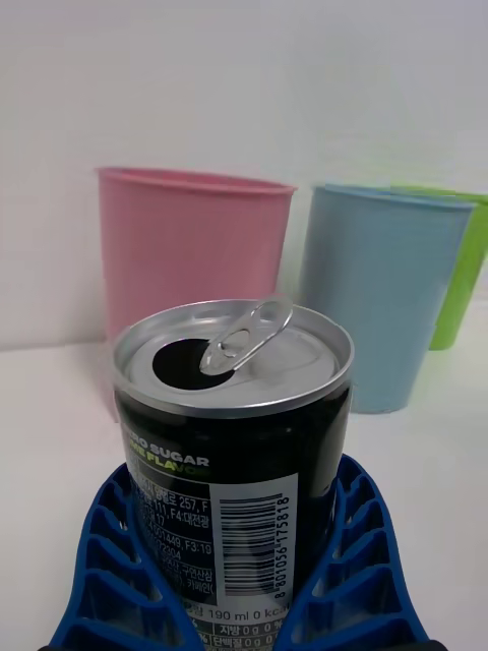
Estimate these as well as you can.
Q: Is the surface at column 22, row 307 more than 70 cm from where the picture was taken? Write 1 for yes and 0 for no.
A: 0
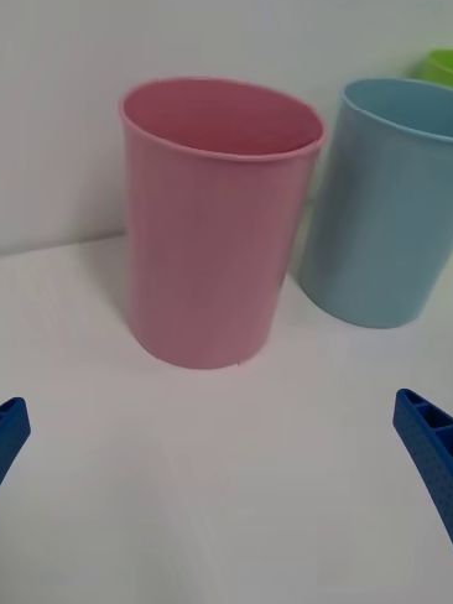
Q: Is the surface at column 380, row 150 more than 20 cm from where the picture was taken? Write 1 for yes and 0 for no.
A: 1
